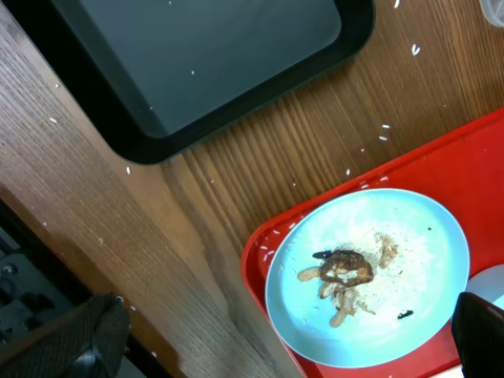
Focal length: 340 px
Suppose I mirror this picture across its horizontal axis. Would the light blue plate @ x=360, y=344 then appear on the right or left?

right

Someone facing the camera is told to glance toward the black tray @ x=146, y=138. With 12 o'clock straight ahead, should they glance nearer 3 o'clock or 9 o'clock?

3 o'clock

